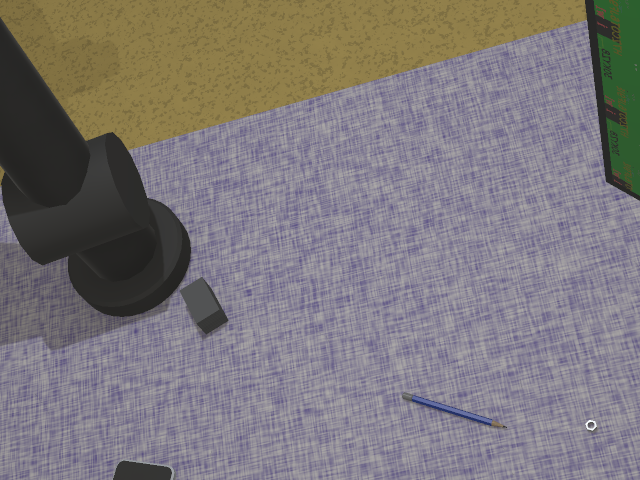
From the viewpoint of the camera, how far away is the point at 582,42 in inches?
51.14

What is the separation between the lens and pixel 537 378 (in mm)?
1120

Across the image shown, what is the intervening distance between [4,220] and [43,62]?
1531mm

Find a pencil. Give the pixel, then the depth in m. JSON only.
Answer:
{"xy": [451, 410], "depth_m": 1.122}

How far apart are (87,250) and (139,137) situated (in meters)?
1.461

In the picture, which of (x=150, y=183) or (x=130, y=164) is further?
(x=150, y=183)

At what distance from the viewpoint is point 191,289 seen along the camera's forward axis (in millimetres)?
1249

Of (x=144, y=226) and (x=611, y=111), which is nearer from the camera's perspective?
(x=611, y=111)

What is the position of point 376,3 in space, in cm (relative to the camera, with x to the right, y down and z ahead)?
(13.3, -55.7, 263.7)

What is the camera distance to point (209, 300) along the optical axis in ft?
4.055

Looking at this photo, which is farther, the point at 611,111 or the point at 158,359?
the point at 158,359

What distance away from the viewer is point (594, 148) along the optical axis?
4.028 feet

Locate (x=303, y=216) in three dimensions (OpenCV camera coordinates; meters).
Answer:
(-0.019, -0.027, 1.291)

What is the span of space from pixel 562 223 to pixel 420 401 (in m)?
0.247

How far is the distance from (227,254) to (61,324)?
0.699 feet

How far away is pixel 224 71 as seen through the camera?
105.01 inches

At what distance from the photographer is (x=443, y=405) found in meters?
1.127

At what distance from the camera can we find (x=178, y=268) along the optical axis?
50.27 inches
